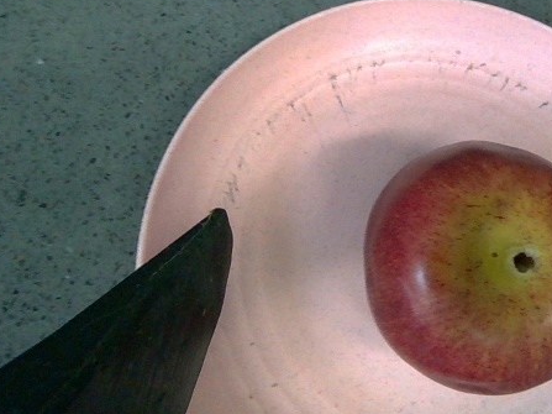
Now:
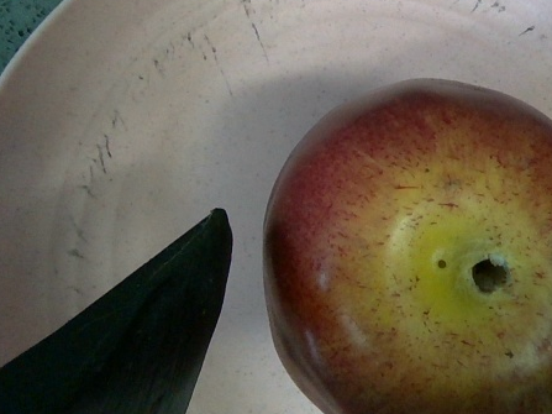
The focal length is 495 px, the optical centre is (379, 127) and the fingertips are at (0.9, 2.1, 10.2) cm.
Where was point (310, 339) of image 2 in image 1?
[413, 298]
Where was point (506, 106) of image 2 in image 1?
[532, 160]
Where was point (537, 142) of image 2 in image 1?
out of view
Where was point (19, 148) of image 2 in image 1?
[183, 182]
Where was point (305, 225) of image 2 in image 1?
[411, 229]
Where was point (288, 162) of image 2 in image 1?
[385, 193]
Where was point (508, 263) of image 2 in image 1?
[535, 254]
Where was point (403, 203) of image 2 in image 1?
[472, 215]
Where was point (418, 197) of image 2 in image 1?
[481, 212]
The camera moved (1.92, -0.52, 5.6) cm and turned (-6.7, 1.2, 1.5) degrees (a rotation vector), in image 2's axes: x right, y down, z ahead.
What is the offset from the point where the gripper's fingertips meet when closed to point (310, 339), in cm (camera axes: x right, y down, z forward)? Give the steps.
In image 1: (413, 298)
Lens distortion: small
With the camera's turn undone = (413, 298) rotated by (6.7, -1.2, -1.5) degrees = (405, 235)
Disparity in y = 235 - 339 = -104 px
Pixels from centre = 235 - 127 = 108 px
Depth = (focal length · move down - pixels from centre · move ahead) / disparity = (495 · (-0.52) - 108 · 5.6) / (-104) = (-257.4 - 604.8) / (-104) = -862.2 / (-104) = 8.3 cm
Right of the camera = (x - centre x) · depth / focal length = (310 - 379) · 8.3 / 495 = -1.2 cm
Down from the camera = (y - centre y) · depth / focal length = (339 - 127) · 8.3 / 495 = 3.6 cm
From the fingertips = (right, down, depth) - fingertips = (-1.2, 3.6, 8.3) - (0.9, 2.1, 10.2) = (-2.1, 1.5, -1.9) cm
Would the fingertips close on that exact spot? maybe
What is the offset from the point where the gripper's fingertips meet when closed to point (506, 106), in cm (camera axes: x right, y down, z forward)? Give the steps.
In image 1: (532, 160)
Lens distortion: small
With the camera's turn undone = (532, 160) rotated by (6.7, -1.2, -1.5) degrees = (521, 98)
Disparity in x = 521 - 506 = 15 px
Pixels from centre = 521 - 379 = 142 px
Depth = (focal length · move right - pixels from centre · move ahead) / disparity = (495 · 1.92 - 142 · 5.6) / 15 = (950.4 - 795.2) / 15 = 155.2 / 15 = 10.3 cm
Right of the camera = (x - centre x) · depth / focal length = (506 - 379) · 10.3 / 495 = 2.6 cm
Down from the camera = (y - centre y) · depth / focal length = (106 - 127) · 10.3 / 495 = -0.4 cm
From the fingertips = (right, down, depth) - fingertips = (2.6, -0.4, 10.3) - (0.9, 2.1, 10.2) = (1.7, -2.5, 0.1) cm
Would the fingertips close on that exact spot? no
